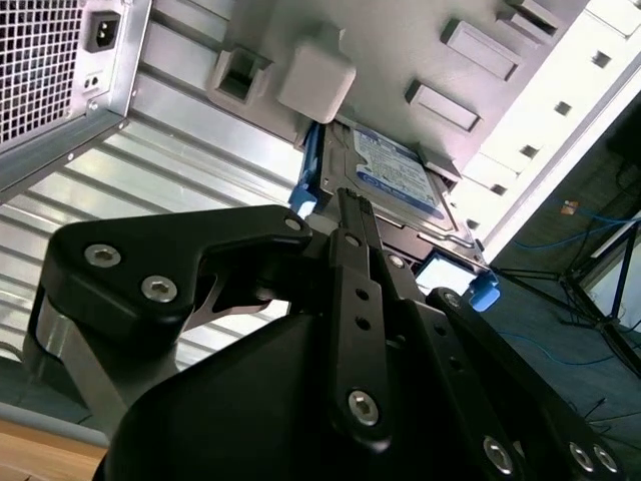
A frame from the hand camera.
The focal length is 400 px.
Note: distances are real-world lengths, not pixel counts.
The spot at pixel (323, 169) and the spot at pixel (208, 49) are 16.9 cm apart.
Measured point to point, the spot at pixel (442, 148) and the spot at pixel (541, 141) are 8.4 cm apart.
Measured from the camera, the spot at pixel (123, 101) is 31.3 cm away.
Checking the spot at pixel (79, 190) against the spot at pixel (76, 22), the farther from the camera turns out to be the spot at pixel (79, 190).
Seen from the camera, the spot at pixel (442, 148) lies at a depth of 32.5 cm.
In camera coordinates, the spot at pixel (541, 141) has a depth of 32.7 cm.
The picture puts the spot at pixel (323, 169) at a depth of 20.2 cm.
